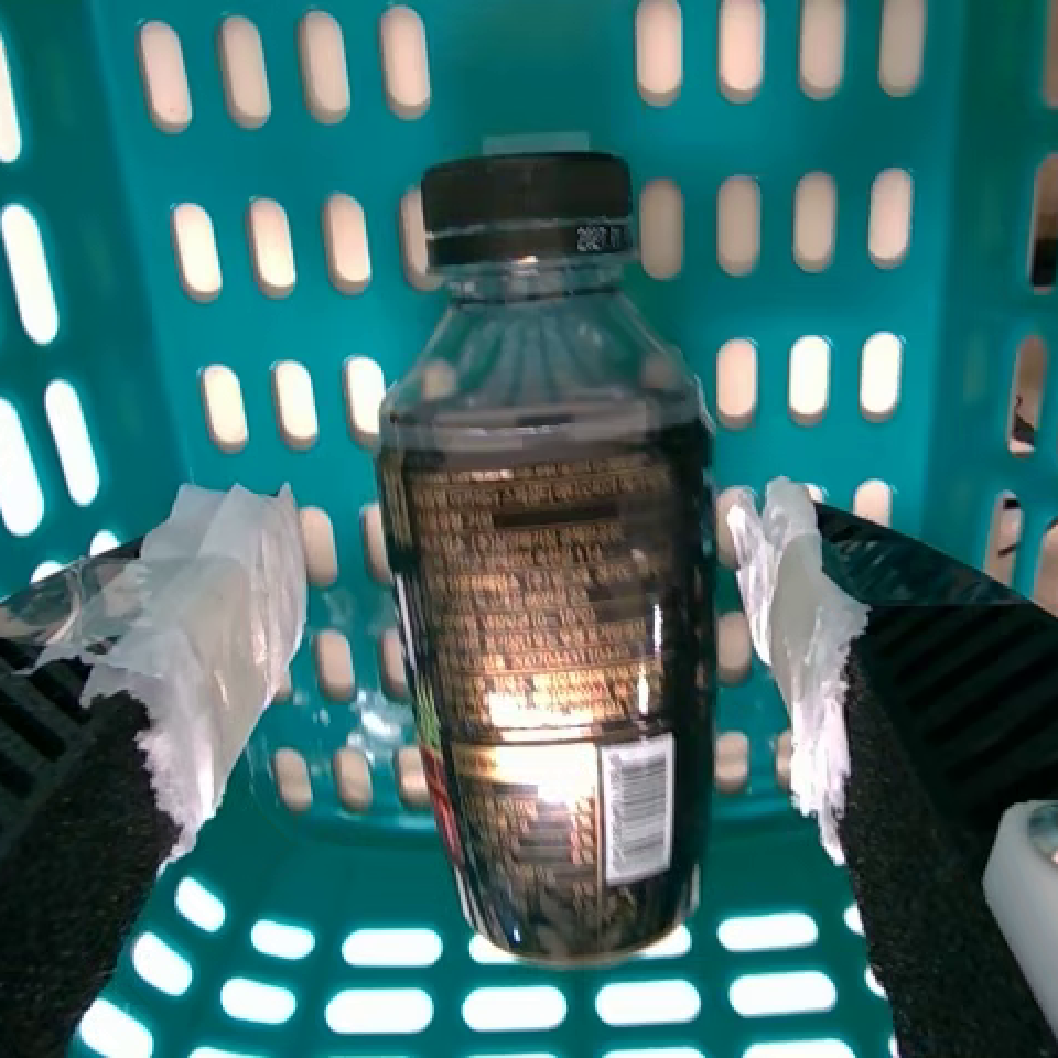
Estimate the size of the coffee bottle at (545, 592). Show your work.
Physical size ≈ 16.0 cm
Edge pixels: (536, 150), (554, 961)
Size in pixels = sqrt((554 - 536)^2 + (961 - 150)^2) = 811 px
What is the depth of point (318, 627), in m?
0.234
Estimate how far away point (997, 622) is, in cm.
9.6
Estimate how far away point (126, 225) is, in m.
0.197
